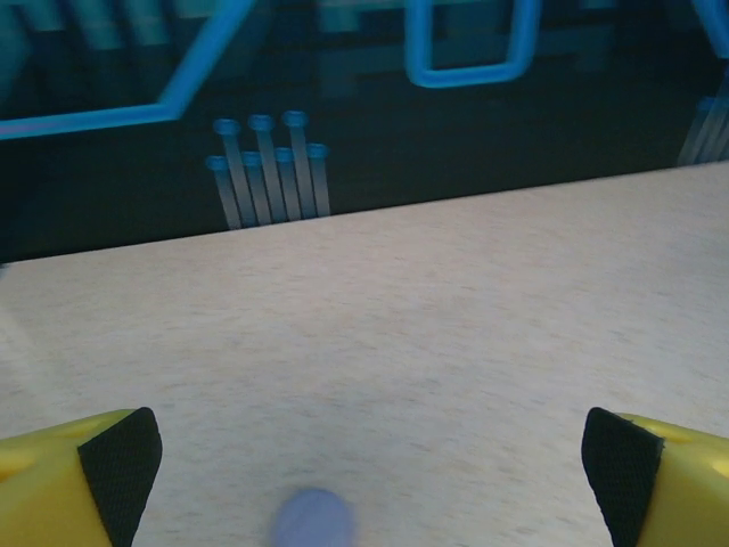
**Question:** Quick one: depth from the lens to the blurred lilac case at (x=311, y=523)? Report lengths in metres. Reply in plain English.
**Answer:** Roughly 0.257 meters.

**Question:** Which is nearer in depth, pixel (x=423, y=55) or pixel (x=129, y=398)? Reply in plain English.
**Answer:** Pretty sure it's pixel (x=129, y=398).

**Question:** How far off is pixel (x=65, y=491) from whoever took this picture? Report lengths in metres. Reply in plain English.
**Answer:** It's about 0.069 meters away.

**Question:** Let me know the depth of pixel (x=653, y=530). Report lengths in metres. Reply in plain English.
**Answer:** The depth is 0.073 meters.

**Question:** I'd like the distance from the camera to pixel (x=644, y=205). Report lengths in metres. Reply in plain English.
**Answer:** Depth: 0.539 meters.

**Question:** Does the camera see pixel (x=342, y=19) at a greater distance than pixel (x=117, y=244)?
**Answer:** No.

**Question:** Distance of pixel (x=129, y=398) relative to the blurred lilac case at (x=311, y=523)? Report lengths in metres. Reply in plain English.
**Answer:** About 0.194 meters, straight-line.

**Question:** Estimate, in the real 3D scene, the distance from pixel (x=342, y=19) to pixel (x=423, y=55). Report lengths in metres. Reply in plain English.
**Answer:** I'd say 0.092 meters.

